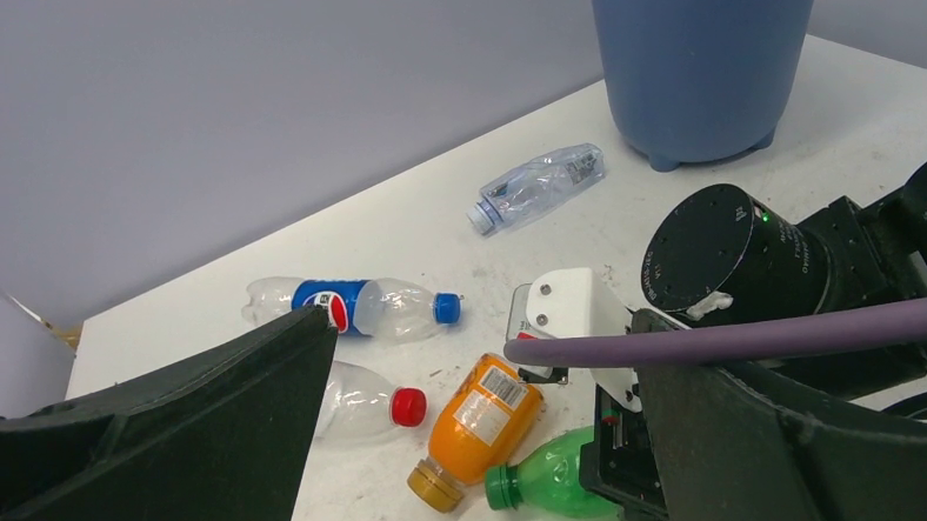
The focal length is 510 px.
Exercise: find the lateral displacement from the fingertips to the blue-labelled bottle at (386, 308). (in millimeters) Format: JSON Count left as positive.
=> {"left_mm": 107}
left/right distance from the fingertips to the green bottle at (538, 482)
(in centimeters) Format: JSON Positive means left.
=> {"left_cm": -3.4}
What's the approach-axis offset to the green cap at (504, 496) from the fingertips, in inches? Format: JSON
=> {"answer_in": 0.6}
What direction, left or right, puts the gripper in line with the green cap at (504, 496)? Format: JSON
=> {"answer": "right"}
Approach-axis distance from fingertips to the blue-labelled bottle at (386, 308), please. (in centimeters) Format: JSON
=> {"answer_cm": 20.2}
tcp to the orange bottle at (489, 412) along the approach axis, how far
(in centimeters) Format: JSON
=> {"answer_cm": 6.9}
